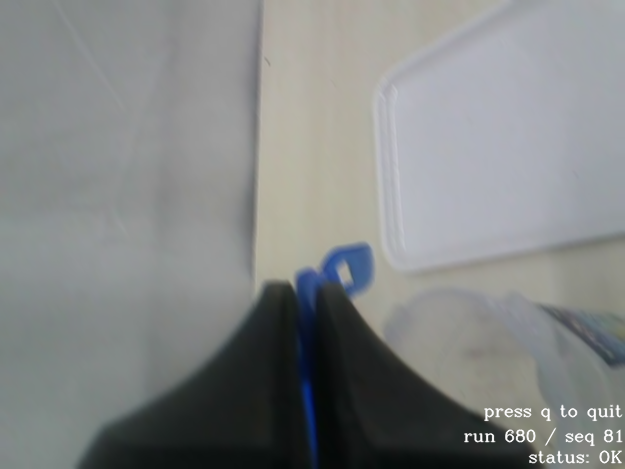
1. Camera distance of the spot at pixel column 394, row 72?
45.9 cm
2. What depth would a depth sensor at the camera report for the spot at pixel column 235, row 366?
8.0 cm
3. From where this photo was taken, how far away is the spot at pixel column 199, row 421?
6.1 cm
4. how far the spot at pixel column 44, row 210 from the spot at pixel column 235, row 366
50.3 cm
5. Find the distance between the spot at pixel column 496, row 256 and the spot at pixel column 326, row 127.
26.4 cm
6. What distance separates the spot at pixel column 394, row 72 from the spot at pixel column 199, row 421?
43.8 cm
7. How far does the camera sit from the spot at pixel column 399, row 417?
6.4 cm
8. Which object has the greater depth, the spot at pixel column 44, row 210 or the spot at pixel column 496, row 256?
the spot at pixel column 44, row 210
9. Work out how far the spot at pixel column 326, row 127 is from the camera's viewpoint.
54.7 cm
